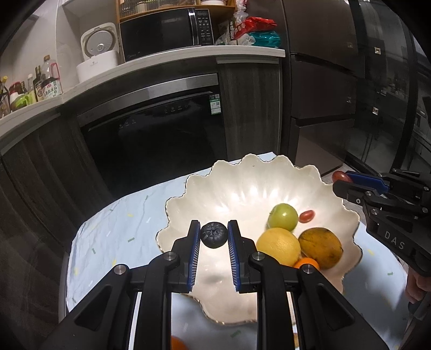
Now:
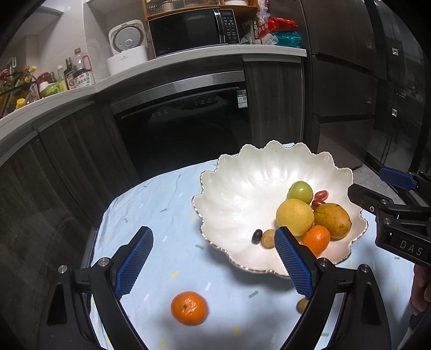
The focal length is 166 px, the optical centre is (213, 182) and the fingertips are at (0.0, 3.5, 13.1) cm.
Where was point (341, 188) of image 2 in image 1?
[327, 204]
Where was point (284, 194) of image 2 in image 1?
[264, 217]
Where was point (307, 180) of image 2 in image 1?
[290, 198]
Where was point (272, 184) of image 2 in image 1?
[250, 204]
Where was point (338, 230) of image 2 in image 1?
[328, 260]
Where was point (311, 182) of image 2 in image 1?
[295, 201]
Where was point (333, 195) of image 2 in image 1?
[319, 214]
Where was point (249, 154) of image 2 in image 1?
[223, 172]
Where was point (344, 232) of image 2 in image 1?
[335, 261]
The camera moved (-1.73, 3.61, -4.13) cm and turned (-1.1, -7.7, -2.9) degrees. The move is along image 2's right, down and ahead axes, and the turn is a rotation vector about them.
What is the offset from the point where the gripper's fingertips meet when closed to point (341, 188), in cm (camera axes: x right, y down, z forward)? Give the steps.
Same point in image 1: (327, 204)
Lens distortion: too large to triangulate
Depth by eye ≈ 23.9 cm
Right of the camera ≈ 23.5 cm
Down from the camera ≈ 1.1 cm
Offset = (right, down, depth) - fingertips = (23.5, 1.1, 23.9) - (0.0, 3.5, 13.1) = (23.5, -2.4, 10.8) cm
If I closed now, would that point be between the fingertips? no
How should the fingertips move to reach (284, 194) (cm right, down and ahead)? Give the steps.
Same point in image 1: (264, 217)
Lens distortion: small
Without the rotation = (264, 217) rotated by (1.1, 7.7, 2.9) degrees = (287, 219)
Shift in y = 219 - 194 = 25 px
Pixels from centre = 219 - 182 = 37 px
Depth = (focal length · move down - pixels from centre · move ahead) / shift = (166 · 3.61 - 37 · (-4.13)) / 25 = (599.26 - (-152.81)) / 25 = 752.07 / 25 = 30.1 cm
Right of the camera ≈ 13.8 cm
Down from the camera ≈ 2.3 cm
Offset = (right, down, depth) - fingertips = (13.8, 2.3, 30.1) - (0.0, 3.5, 13.1) = (13.8, -1.2, 17.0) cm
If I closed now, would that point be between the fingertips? no
